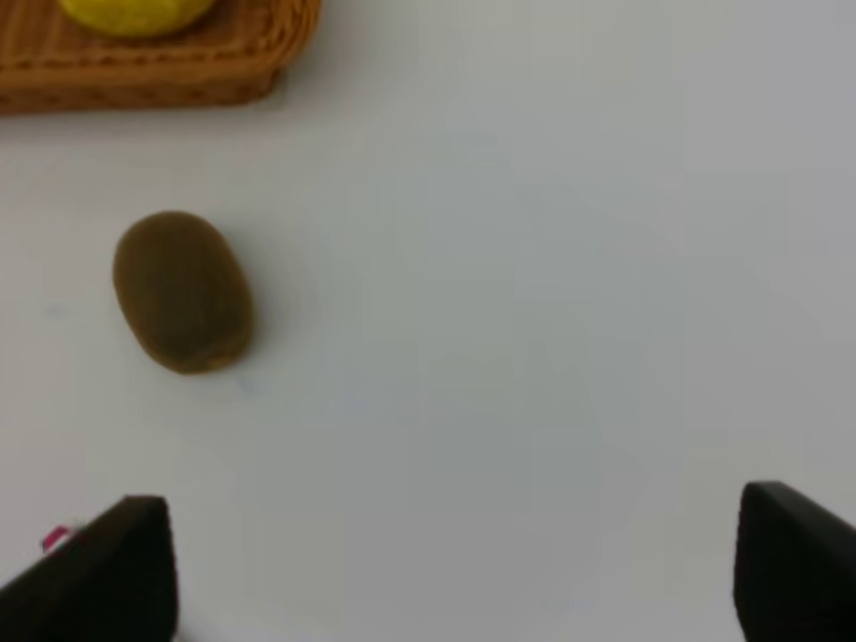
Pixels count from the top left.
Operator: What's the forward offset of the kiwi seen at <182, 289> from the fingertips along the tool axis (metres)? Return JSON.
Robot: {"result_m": 0.225}
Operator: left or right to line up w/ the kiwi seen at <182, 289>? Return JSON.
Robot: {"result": "left"}
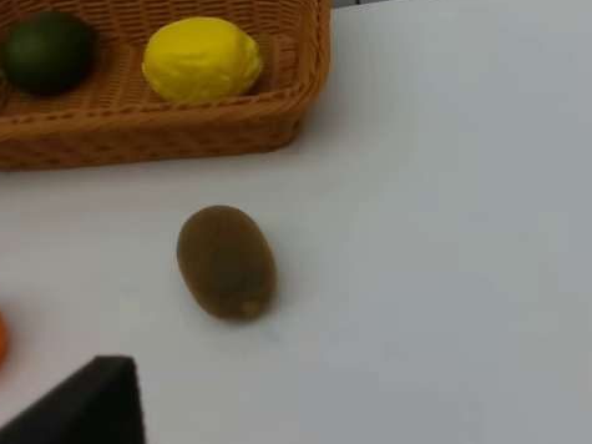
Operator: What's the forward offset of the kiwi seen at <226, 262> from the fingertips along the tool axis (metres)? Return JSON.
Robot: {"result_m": 0.286}
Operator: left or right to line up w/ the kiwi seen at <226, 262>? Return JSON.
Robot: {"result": "left"}
